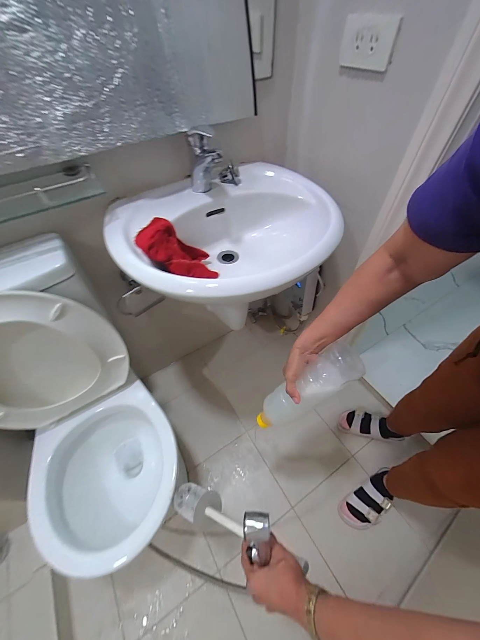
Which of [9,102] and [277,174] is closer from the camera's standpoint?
[9,102]

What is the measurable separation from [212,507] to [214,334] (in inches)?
29.93

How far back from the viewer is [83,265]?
64.4cm

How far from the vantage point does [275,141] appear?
2.353 ft

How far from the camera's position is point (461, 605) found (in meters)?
0.58

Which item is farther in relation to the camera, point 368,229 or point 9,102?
point 368,229

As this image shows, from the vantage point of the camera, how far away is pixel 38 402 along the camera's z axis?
1.955 ft

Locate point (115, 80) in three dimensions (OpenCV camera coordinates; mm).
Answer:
(-226, -435, 443)

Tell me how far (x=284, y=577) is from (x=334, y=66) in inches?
41.64

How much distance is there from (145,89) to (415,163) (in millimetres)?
540

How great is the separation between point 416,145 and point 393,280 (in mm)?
310

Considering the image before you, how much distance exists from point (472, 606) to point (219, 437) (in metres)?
0.78

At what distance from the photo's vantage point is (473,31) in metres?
0.35

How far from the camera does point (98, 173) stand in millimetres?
525

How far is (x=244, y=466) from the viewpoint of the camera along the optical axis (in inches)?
37.50

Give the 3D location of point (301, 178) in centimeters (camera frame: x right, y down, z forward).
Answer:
(17.2, -39.5, 67.9)

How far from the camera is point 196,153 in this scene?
1.809ft

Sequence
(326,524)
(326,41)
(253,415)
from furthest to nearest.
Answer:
(253,415), (326,524), (326,41)

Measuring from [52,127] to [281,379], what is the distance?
1.11 meters

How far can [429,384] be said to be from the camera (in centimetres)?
61.8

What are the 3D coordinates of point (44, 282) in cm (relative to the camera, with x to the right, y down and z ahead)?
(-40.3, -7.7, 50.4)

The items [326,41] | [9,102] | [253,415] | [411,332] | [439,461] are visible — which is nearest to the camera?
[9,102]

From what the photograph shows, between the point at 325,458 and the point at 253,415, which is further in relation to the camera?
the point at 253,415
